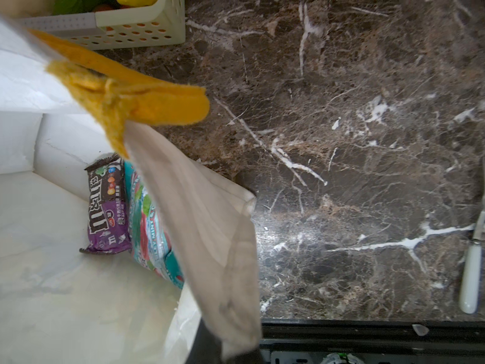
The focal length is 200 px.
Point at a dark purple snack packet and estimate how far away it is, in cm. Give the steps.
Position in the image: (107, 230)
Endpoints: (97, 160), (106, 254)
Size in the image = sqrt((106 - 97)**2 + (254 - 160)**2) = 94 px
Physical size ~ 11.0 cm
Distance from the camera = focal length * physical size / size in the image = 200 * 11.0 / 94 = 23.4 cm
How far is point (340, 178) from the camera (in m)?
0.257
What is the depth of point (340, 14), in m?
0.227
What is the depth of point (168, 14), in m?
0.186
